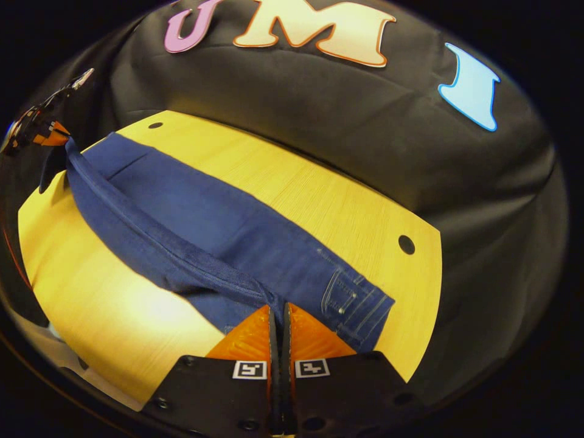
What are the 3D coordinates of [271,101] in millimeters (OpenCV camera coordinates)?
(-46, -344, 416)

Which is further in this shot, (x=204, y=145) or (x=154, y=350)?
(x=204, y=145)

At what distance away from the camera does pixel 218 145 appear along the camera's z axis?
1.603 feet

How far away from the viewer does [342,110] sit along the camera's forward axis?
385 millimetres

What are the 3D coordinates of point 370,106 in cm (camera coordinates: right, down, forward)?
(18.5, -29.2, 35.2)

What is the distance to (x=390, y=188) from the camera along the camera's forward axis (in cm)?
50.3

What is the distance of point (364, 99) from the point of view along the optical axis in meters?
0.343

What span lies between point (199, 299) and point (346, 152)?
48.5cm

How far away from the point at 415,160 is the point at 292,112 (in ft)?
1.118

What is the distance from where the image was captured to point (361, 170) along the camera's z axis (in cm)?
49.6

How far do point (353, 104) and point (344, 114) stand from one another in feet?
0.125

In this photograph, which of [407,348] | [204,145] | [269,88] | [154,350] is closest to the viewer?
[154,350]

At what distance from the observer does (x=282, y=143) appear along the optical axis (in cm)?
52.7

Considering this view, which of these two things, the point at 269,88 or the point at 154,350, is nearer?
the point at 154,350

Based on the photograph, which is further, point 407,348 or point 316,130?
point 316,130

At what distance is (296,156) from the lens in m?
0.530

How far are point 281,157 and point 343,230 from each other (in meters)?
0.278

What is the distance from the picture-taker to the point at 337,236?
386 millimetres

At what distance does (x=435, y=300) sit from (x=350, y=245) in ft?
0.903

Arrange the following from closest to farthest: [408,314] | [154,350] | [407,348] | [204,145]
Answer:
[154,350]
[407,348]
[408,314]
[204,145]

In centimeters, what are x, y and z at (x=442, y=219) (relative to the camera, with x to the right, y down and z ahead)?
(49.6, -0.3, 50.0)

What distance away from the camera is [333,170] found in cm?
53.3

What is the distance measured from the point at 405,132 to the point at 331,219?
1.006 feet
